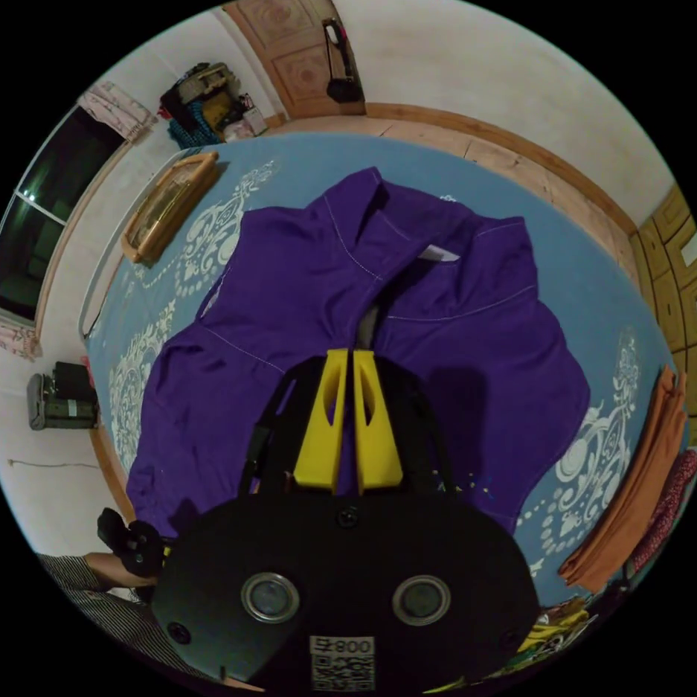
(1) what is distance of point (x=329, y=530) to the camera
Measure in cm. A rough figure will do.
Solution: 4
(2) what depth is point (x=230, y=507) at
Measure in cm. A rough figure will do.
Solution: 4
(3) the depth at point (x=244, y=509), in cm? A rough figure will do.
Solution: 4
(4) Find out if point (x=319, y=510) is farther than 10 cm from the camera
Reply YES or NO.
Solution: NO
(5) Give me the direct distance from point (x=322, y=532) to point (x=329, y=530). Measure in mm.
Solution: 2
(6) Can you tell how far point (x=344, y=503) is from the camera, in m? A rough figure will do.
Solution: 0.05
